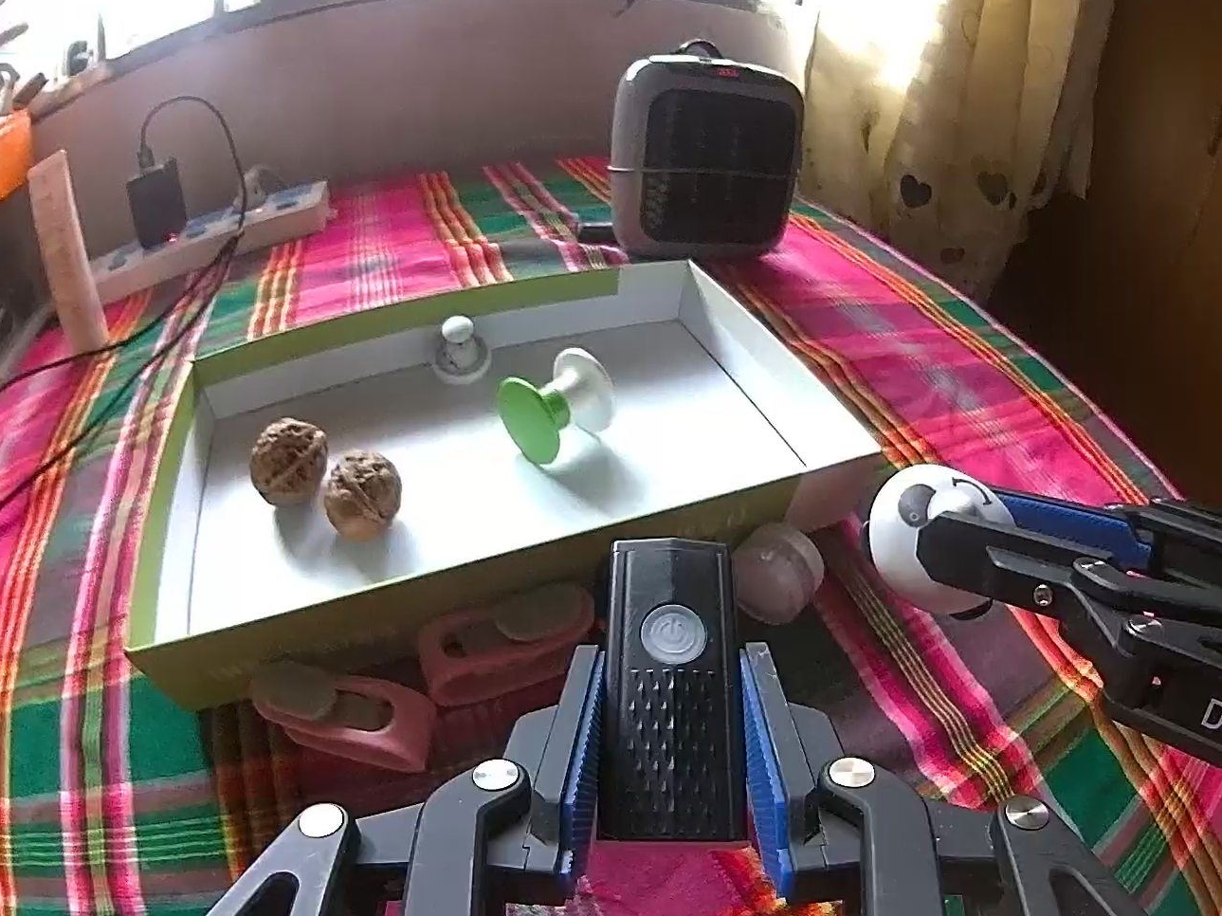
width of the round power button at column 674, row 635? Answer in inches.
0.5 inches
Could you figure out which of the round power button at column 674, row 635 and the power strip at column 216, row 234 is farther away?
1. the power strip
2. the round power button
1. the power strip
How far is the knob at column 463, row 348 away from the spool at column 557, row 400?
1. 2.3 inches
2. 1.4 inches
1. 2.3 inches
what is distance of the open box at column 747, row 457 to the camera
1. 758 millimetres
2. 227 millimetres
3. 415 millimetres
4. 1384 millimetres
2. 227 millimetres
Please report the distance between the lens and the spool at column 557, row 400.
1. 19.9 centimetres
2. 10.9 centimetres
1. 19.9 centimetres
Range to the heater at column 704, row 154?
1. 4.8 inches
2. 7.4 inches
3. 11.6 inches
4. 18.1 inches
3. 11.6 inches
